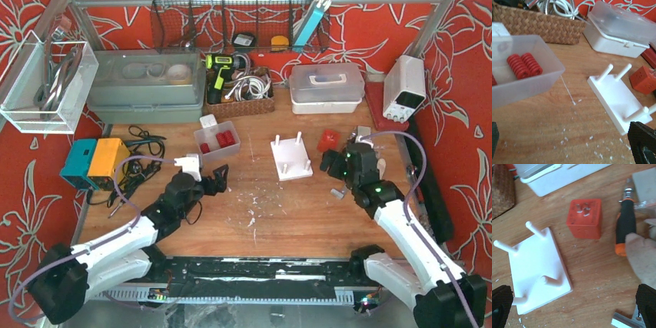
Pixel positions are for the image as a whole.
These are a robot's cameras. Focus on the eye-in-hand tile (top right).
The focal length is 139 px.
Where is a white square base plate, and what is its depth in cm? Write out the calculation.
Location: (620, 100)
Endpoints: (609, 64), (646, 123)
Size in the image = √((646 − 609)² + (123 − 64)²) = 70 px
Physical size ≈ 17.3 cm
Distance from the camera = focal length × physical size ÷ size in the image = 139 × 17.3 ÷ 70 = 34.4 cm
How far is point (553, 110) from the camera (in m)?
0.27
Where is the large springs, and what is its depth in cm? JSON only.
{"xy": [525, 65], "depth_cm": 28.2}
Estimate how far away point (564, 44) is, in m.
0.46
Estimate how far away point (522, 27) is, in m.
0.34
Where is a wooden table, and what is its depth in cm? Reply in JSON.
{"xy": [552, 128], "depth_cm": 24.9}
